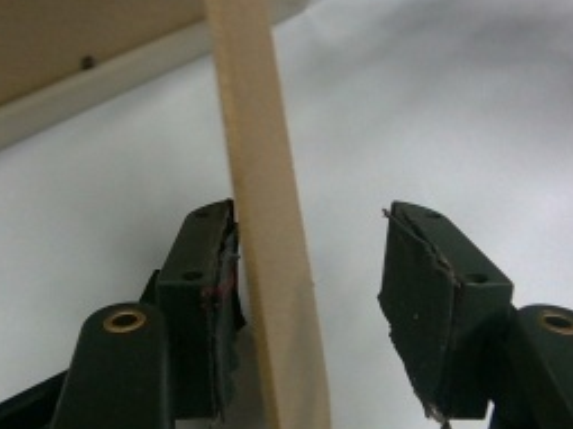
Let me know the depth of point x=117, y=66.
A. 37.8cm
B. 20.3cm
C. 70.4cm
B
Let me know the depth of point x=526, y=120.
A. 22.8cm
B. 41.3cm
A
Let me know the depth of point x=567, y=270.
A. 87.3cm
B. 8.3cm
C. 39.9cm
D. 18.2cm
D
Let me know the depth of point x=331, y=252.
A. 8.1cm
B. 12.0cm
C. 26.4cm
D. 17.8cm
D
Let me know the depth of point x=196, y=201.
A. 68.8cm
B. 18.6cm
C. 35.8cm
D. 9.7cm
B
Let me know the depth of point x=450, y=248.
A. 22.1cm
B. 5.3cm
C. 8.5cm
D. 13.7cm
C
